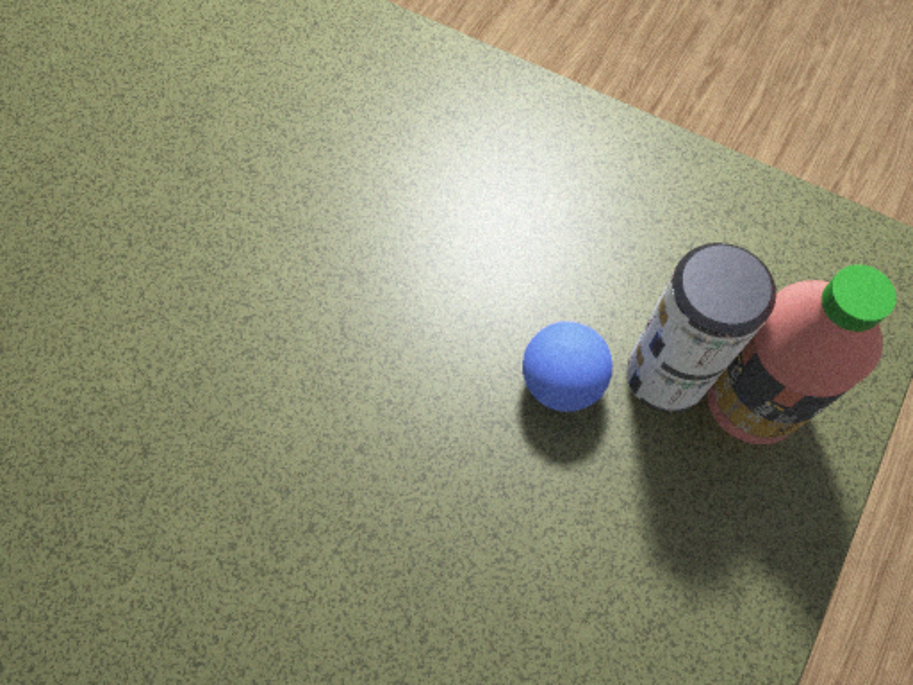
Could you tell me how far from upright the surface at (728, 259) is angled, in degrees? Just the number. 90
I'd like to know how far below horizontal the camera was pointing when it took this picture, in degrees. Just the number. 67
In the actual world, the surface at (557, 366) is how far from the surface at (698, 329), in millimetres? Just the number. 97
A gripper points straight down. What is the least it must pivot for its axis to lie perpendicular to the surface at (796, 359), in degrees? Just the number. 60
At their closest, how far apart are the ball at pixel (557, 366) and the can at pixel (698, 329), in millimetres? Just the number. 14
